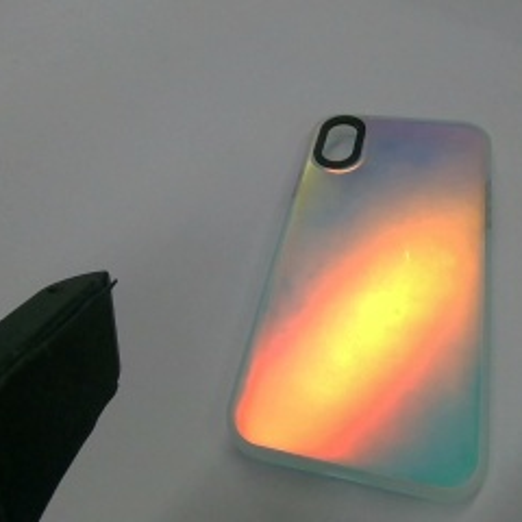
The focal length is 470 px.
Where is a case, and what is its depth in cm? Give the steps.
Pixel: (373, 312)
Edge pixels: (271, 275), (487, 319)
Span in the image = √((487 - 271)² + (319 - 275)²) = 220 px
Physical span ≈ 7.6 cm
Distance from the camera = focal length · physical span / span in the image = 470 · 7.6 / 220 = 16.2 cm
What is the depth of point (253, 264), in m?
0.18
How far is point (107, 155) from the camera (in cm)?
22.6
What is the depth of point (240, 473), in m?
0.14
